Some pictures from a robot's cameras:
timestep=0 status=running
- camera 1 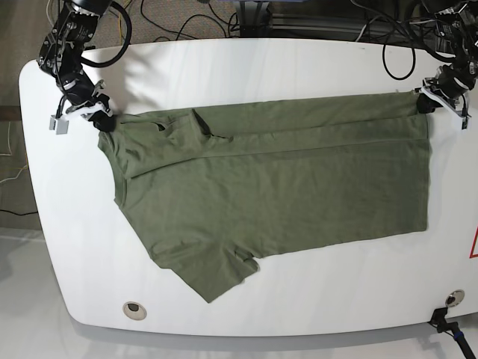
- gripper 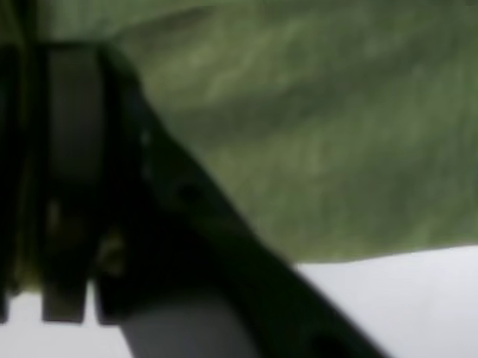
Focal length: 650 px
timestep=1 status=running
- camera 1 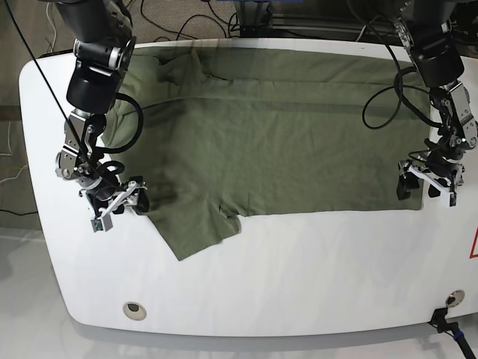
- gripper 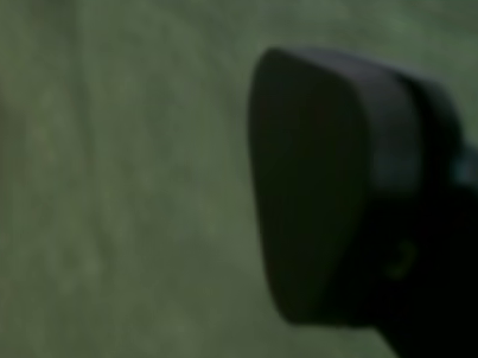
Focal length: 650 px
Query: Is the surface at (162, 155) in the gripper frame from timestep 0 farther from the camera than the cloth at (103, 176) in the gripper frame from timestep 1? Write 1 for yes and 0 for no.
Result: 0
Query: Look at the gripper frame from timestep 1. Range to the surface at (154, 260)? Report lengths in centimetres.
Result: About 15.1 cm
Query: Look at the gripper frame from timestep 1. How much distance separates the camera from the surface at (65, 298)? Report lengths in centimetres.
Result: About 14.1 cm
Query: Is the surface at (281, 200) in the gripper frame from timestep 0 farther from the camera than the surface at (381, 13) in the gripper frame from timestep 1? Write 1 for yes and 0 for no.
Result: 0
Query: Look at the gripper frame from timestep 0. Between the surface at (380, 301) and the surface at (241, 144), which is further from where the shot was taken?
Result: The surface at (380, 301)
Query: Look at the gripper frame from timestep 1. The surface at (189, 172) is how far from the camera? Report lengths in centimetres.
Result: About 15.7 cm
